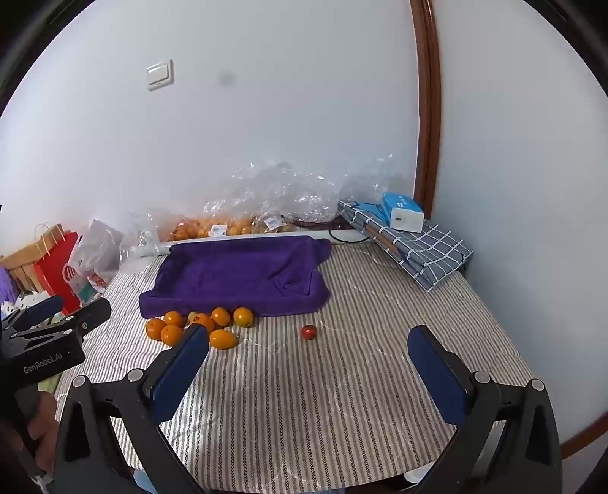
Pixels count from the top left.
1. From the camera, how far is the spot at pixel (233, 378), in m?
0.295 m.
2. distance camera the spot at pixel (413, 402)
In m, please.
0.250 m.
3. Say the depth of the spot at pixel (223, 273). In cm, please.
48.9 cm.
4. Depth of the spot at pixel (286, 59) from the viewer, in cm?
46.7 cm.
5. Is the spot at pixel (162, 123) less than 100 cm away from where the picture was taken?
Yep.
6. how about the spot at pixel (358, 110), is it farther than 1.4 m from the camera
Nope.
